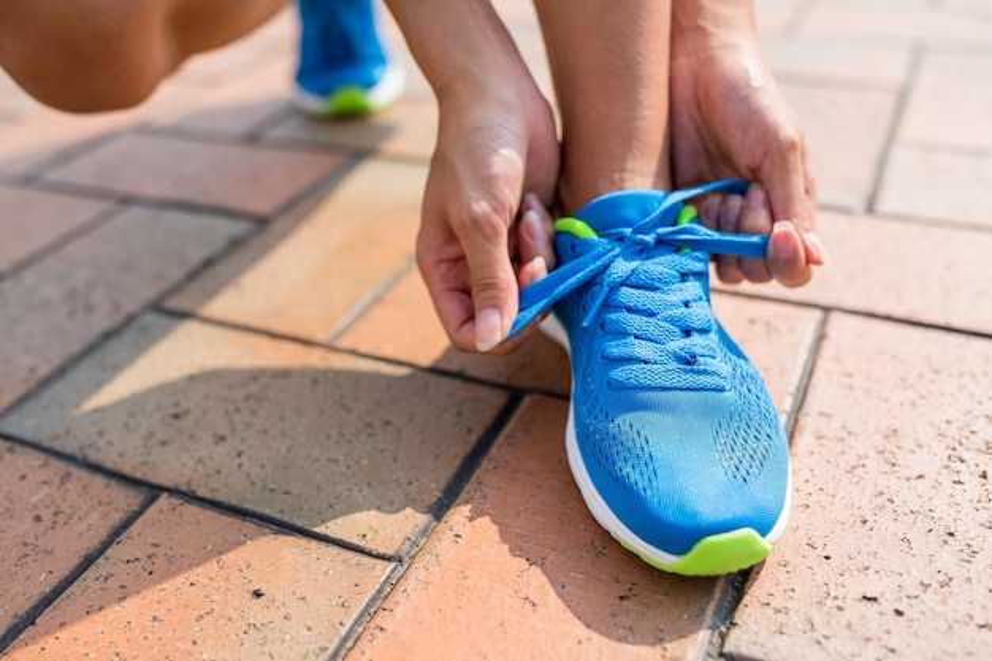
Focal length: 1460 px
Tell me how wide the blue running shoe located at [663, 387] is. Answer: Roughly 8.1 cm.
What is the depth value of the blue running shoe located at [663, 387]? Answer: It's roughly 62.7 cm from the lens.
